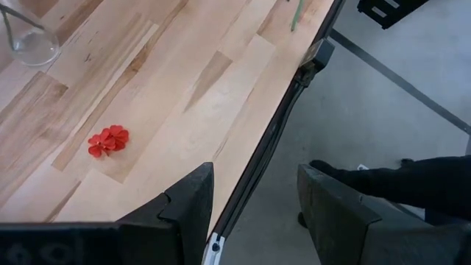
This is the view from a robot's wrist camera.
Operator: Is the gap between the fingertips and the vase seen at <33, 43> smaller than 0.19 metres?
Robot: No
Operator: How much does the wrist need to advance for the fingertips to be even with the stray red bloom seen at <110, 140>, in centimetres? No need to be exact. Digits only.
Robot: 20
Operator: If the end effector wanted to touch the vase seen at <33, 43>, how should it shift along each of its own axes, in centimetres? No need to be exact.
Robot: left by 29 / up by 6 / forward by 25
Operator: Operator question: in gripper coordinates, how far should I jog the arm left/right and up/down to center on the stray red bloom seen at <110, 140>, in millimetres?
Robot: left by 180 / down by 61
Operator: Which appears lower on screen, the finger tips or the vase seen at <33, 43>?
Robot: The finger tips
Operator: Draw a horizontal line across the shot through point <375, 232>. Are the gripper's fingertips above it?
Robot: Yes
